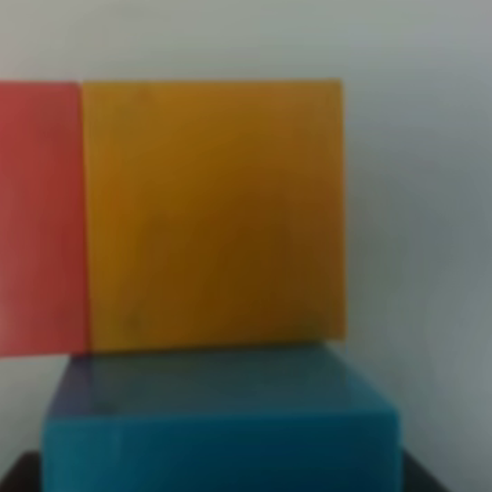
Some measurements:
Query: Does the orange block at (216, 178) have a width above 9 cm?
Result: no
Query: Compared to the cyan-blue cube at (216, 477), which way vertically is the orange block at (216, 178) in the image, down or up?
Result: up
